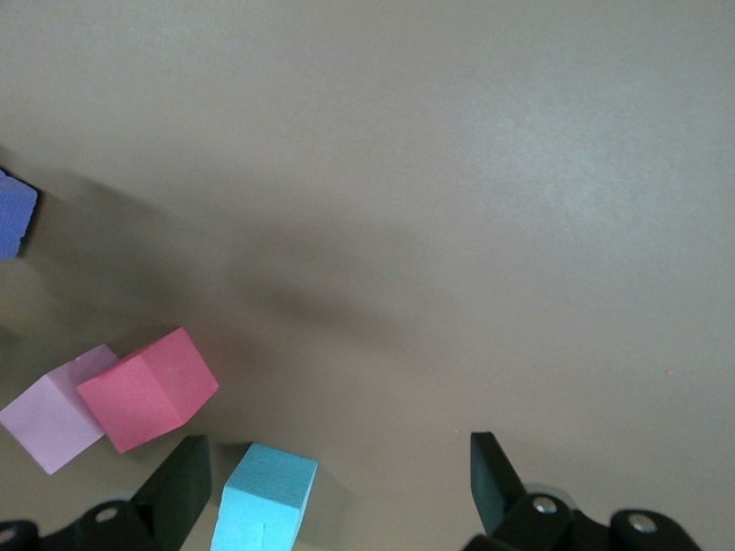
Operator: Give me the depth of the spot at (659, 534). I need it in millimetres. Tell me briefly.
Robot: Depth: 91 mm.
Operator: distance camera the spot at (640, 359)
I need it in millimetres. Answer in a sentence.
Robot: The camera is 325 mm from the spot at (640, 359).
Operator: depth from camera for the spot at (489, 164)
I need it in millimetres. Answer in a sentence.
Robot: Its depth is about 308 mm.
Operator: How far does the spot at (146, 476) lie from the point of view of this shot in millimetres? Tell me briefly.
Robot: Roughly 396 mm from the viewpoint.
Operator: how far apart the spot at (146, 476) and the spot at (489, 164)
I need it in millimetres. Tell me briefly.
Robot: About 394 mm apart.
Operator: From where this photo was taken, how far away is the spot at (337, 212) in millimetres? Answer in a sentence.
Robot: I'd say 327 mm.
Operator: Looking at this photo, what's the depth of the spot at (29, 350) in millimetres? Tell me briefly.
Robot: Depth: 381 mm.
